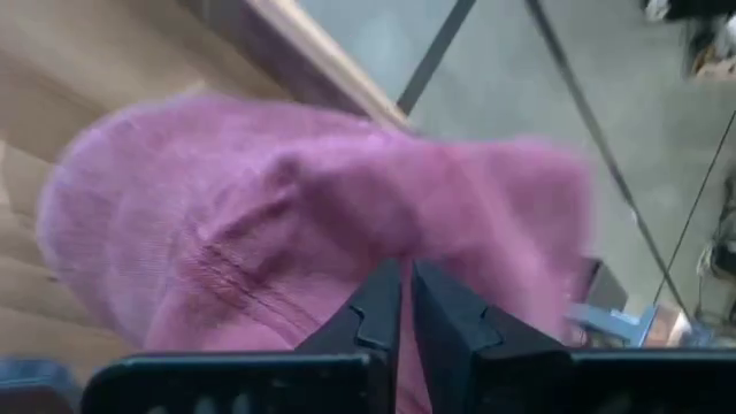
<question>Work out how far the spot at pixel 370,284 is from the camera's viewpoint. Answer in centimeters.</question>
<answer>8.4</answer>
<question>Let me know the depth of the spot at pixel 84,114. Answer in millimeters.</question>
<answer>165</answer>
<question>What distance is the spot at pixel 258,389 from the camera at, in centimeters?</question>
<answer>3.5</answer>
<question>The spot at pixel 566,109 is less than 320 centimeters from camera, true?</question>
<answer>yes</answer>
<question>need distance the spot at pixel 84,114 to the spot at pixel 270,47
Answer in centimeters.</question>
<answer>9.6</answer>
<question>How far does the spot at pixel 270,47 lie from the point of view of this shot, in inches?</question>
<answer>8.1</answer>
